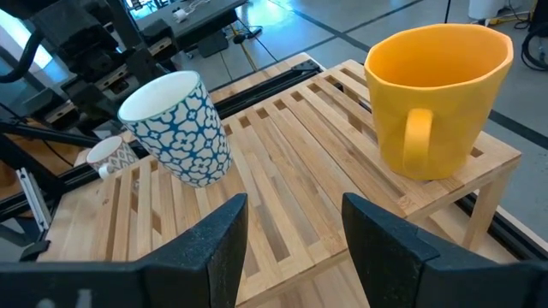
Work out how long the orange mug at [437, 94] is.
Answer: Around 0.118 m, longest side.
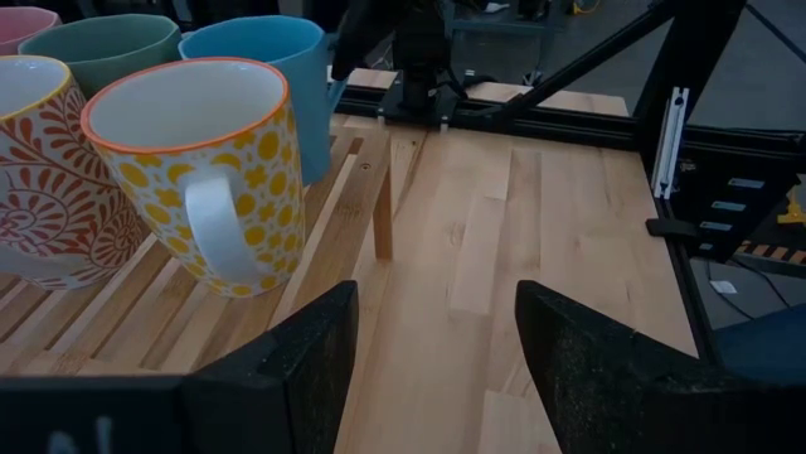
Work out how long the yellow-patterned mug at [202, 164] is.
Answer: Around 0.120 m, longest side.
